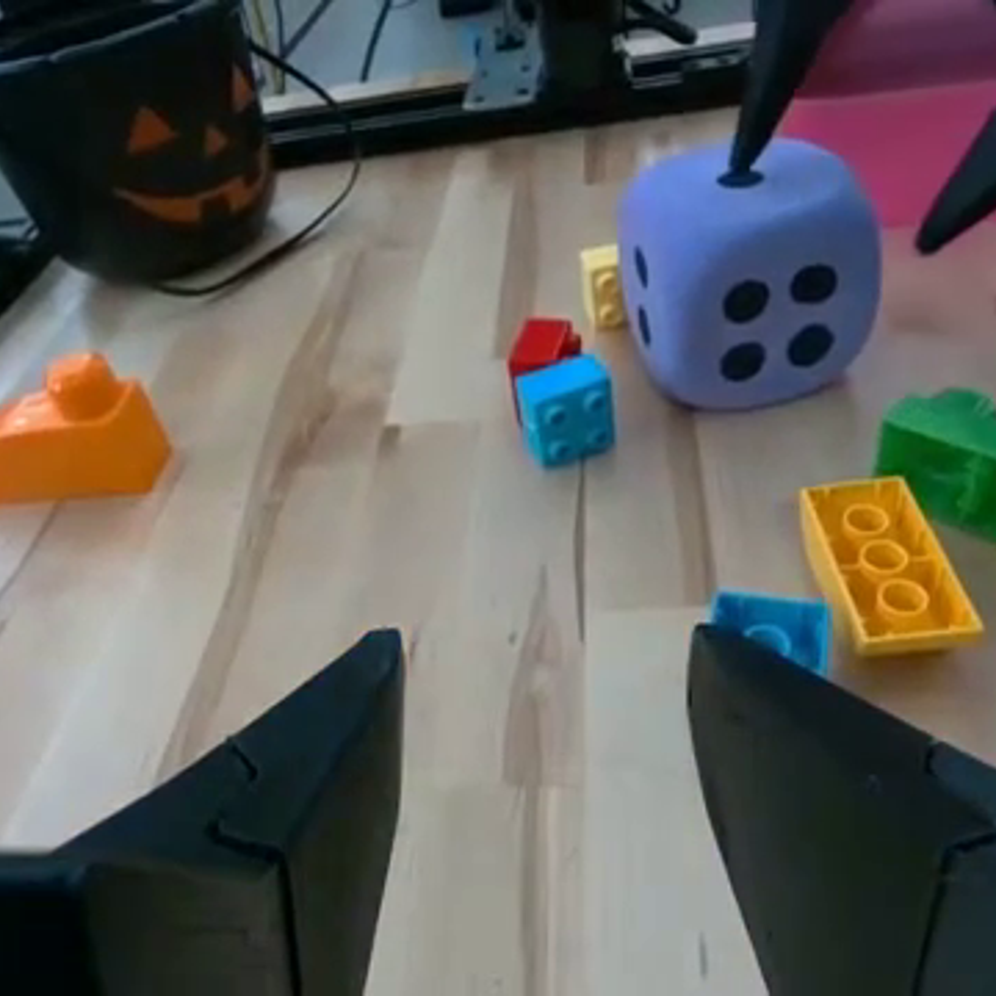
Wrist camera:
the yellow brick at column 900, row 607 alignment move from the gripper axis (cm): 11 right / 6 down
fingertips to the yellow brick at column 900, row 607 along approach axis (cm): 13
